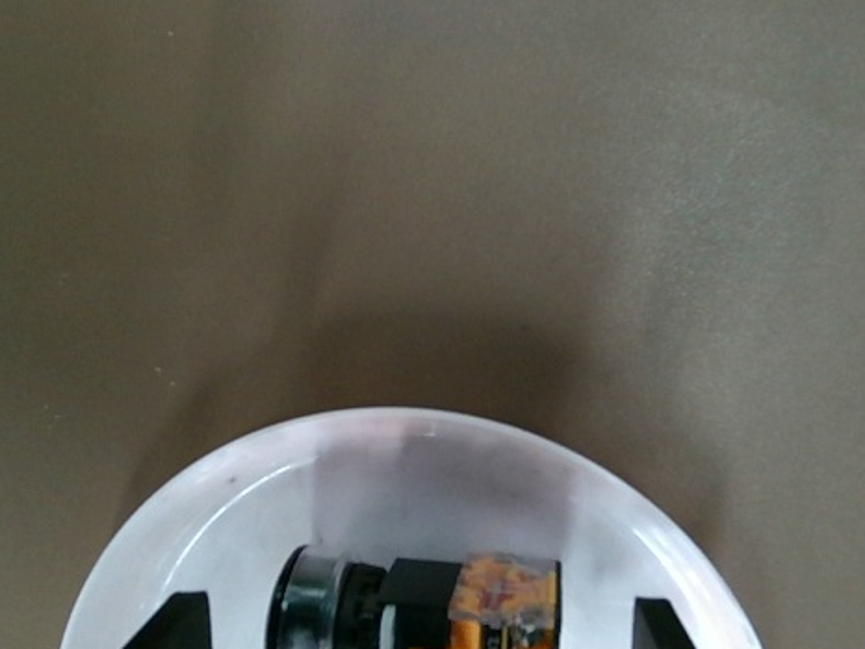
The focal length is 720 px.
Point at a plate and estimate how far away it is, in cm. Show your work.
Position in the image: (374, 484)
Endpoints: (77, 601), (735, 601)
Apparent span = 735 - 77 = 658 px
True span ~ 16.6 cm
Distance from the camera = focal length * true span / apparent span = 720 * 16.6 / 658 = 18.2 cm
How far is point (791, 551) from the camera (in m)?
0.183
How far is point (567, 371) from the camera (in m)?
0.183
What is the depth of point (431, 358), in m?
0.186
